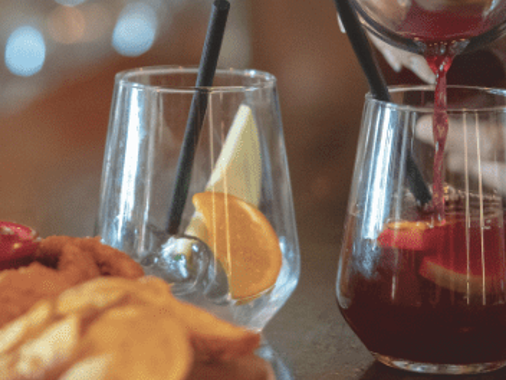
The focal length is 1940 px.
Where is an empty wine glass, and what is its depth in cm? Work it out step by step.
Location: (217, 195)
Edges: (154, 68), (255, 327)
Span in pixels = √((255 - 154)² + (327 - 68)²) = 278 px
Real span ≈ 11.3 cm
Distance from the camera = focal length × real span / span in pixels = 1940 × 11.3 / 278 = 78.9 cm
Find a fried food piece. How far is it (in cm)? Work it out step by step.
Location: (164, 301)
Edges: (65, 291), (258, 344)
Span in pixels = √((258 - 65)² + (344 - 291)²) = 200 px
Real span ≈ 7.2 cm
Distance from the camera = focal length × real span / span in pixels = 1940 × 7.2 / 200 = 69.8 cm
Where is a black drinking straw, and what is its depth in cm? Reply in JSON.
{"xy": [370, 68], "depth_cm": 78.0}
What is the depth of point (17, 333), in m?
0.68
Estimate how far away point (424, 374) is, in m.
0.78
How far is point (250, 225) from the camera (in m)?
0.78
